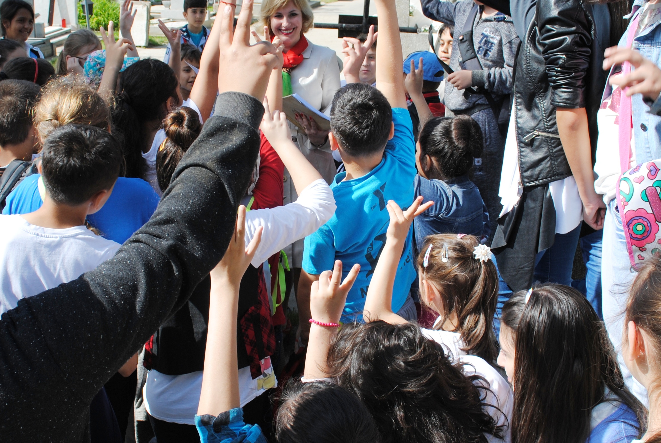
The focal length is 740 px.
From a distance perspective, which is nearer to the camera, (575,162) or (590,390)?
(590,390)

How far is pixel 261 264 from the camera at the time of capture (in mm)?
2424

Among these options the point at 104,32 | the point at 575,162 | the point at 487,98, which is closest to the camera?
the point at 575,162

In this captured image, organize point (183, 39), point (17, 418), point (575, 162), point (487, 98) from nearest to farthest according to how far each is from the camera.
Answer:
point (17, 418), point (575, 162), point (487, 98), point (183, 39)

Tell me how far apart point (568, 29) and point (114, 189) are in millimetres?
1607

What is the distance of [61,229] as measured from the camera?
1998 millimetres

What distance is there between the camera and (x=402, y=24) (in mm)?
6944

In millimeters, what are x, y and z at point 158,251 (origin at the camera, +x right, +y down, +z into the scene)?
(-279, 49, 1199)

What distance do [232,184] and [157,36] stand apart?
16.9 meters

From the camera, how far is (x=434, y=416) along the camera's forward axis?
72.8 inches

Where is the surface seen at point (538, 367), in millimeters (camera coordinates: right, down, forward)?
(563, 394, 2011)

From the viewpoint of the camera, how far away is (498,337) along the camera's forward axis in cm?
254

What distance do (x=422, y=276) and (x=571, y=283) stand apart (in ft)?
3.35

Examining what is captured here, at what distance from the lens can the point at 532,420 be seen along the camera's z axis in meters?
1.98

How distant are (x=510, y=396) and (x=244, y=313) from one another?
2.72 feet

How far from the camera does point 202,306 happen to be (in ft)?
7.35

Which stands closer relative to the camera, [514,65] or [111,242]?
[111,242]

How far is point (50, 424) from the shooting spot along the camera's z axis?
115 centimetres

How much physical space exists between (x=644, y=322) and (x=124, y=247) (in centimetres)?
108

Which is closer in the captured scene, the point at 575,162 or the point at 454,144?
the point at 575,162

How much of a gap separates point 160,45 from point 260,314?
579 inches

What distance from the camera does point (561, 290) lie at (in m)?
2.07

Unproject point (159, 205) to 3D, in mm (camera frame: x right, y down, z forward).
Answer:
(-299, -28, 1291)
